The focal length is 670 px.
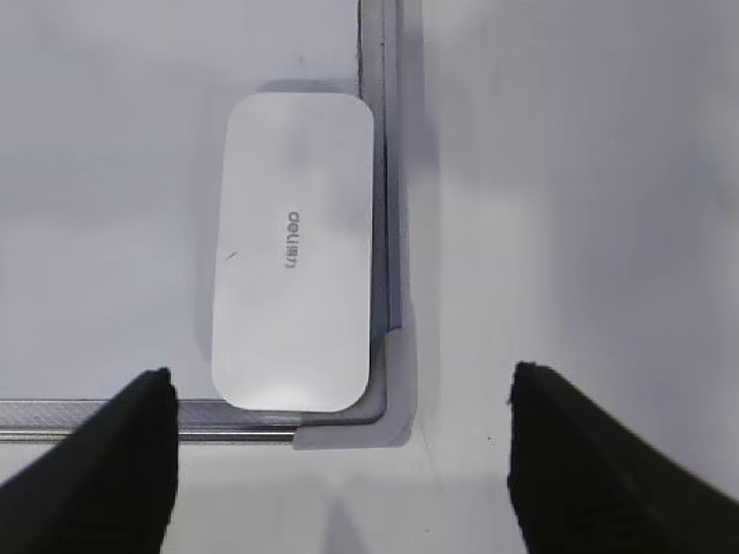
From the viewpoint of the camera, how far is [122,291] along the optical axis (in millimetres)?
294

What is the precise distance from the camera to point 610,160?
0.306 metres

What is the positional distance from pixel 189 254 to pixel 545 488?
0.731ft

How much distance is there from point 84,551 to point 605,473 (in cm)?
6.5

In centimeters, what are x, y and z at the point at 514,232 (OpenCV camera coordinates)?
(6.4, -2.0, 30.1)

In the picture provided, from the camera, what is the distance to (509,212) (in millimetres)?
302

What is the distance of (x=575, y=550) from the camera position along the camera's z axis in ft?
0.312

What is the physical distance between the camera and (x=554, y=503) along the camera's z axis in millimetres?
102

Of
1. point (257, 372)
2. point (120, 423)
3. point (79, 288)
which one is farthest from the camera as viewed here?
point (79, 288)

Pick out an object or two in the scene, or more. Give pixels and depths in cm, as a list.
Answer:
- white eraser [291,250]: 25.8 cm

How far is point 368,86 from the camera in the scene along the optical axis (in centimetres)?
30.3

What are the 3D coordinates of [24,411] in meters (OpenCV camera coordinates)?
(-0.144, 0.056, 0.281)

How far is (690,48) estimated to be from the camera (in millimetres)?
315

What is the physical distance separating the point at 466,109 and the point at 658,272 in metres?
0.110

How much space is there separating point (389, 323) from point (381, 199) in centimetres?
5.5

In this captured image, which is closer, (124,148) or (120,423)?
(120,423)

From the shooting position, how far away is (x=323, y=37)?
0.309 meters

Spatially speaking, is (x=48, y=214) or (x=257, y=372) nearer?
(x=257, y=372)
